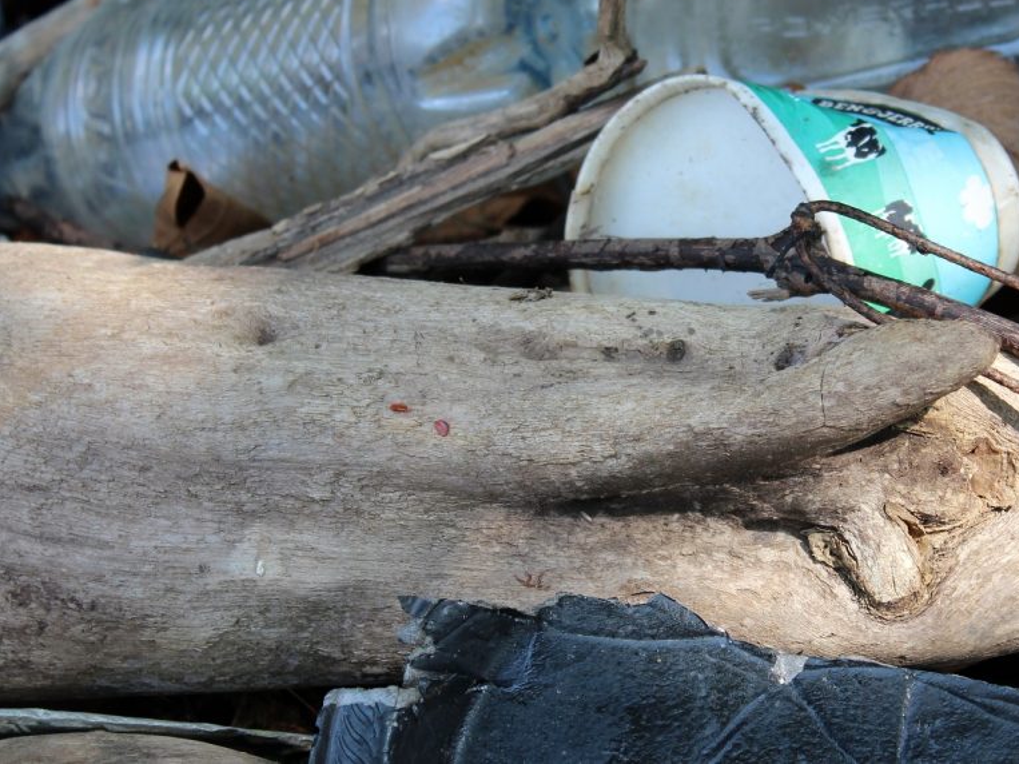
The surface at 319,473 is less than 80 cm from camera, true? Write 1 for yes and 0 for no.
1

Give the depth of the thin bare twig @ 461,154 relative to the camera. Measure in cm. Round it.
roughly 45 cm

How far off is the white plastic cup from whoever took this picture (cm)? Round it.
roughly 40 cm

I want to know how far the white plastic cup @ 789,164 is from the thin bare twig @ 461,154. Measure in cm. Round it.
roughly 9 cm

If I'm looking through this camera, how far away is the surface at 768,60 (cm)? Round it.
roughly 54 cm

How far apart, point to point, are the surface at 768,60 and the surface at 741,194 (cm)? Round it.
roughly 13 cm

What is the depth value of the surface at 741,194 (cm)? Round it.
roughly 43 cm

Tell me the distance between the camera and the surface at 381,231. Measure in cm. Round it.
roughly 45 cm

